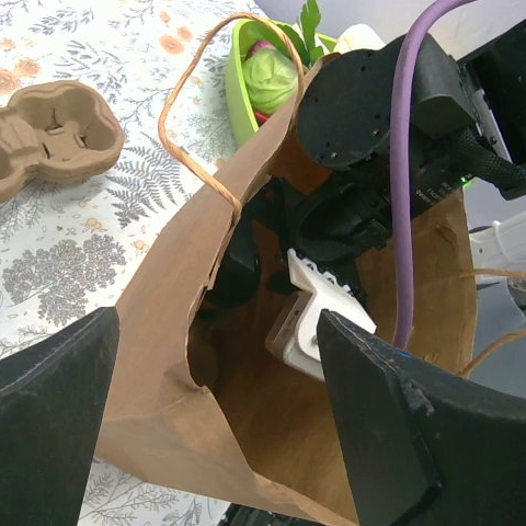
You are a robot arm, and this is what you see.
Input: you're the gripper. is the bag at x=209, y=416 less than 5.6 centimetres from your fingertips?
Output: yes
